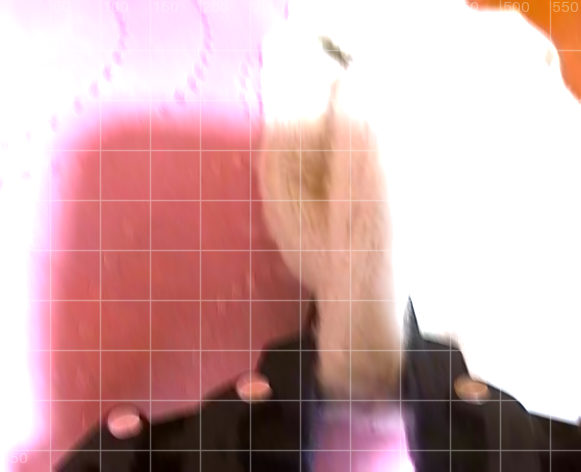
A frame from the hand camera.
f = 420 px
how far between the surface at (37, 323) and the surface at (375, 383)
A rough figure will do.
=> 81 millimetres
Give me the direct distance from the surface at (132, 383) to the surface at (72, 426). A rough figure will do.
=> 19 millimetres
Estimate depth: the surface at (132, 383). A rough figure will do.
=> 90 millimetres
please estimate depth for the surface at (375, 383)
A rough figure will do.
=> 96 millimetres
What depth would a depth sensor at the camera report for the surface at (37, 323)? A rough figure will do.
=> 84 millimetres
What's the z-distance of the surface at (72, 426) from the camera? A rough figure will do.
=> 78 millimetres
